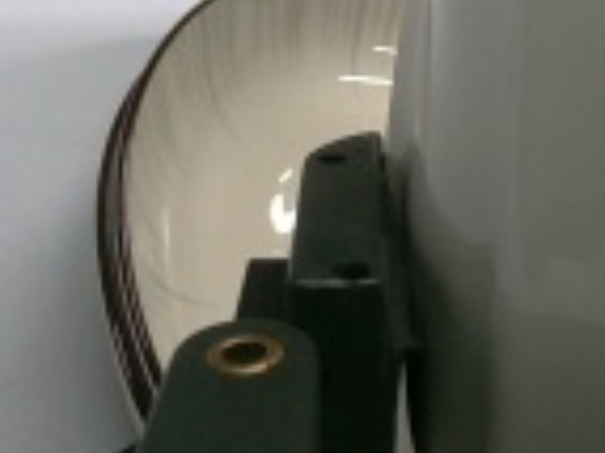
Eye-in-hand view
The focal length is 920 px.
Along the viewing direction, how far away is pixel (74, 99)?
about 218 millimeters
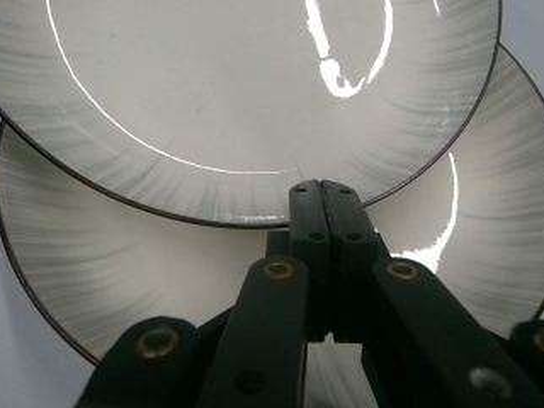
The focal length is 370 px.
Along the viewing direction, how far away is pixel (368, 50)?
about 162 millimeters
